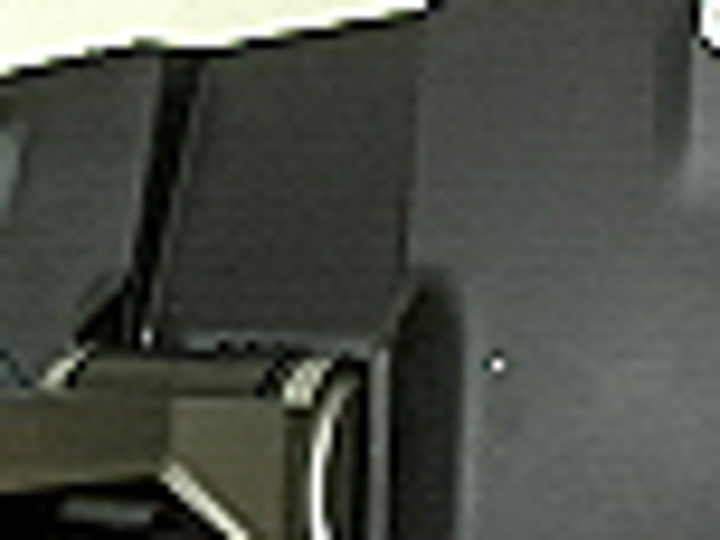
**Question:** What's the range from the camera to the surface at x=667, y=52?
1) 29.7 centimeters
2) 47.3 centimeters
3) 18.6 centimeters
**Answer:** 2

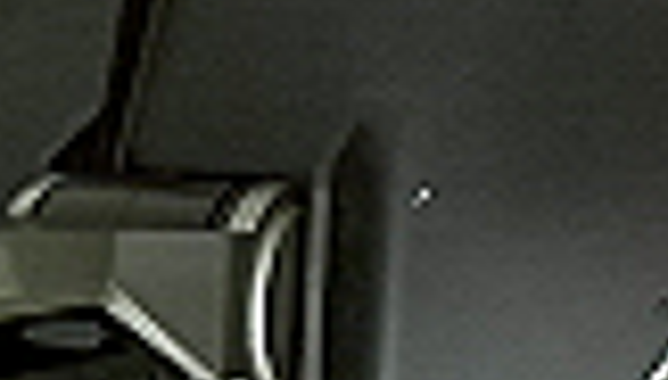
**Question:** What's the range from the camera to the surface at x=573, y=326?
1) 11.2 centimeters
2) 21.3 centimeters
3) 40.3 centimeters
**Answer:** 3

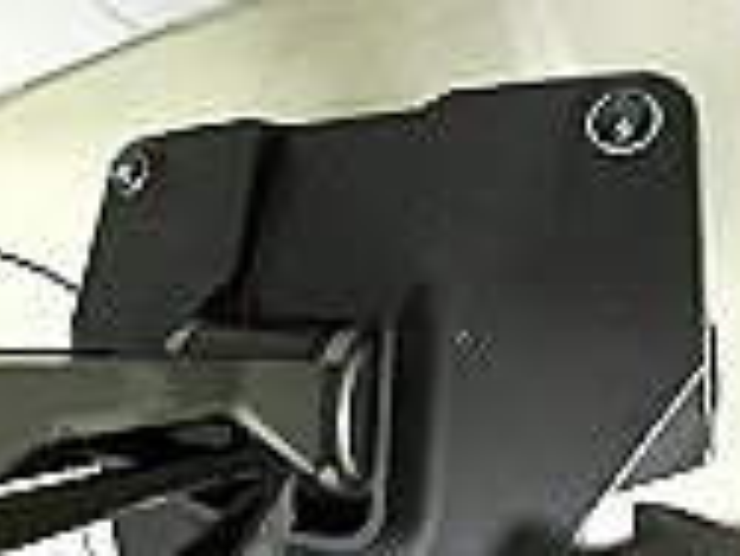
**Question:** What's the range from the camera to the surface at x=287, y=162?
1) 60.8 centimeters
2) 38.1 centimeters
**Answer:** 1

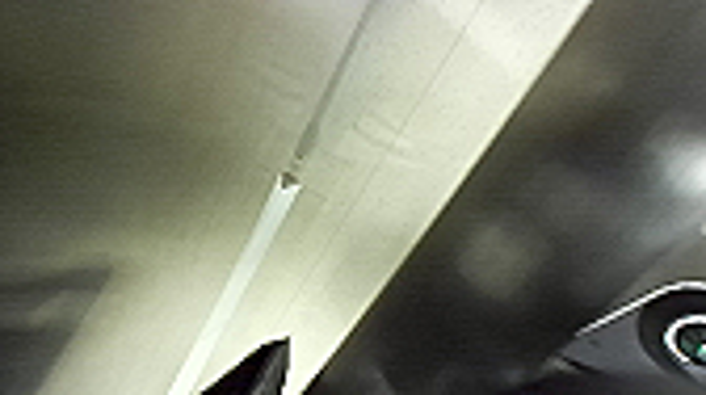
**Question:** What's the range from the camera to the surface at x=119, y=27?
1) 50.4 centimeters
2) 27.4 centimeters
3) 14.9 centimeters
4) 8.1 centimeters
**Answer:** 3

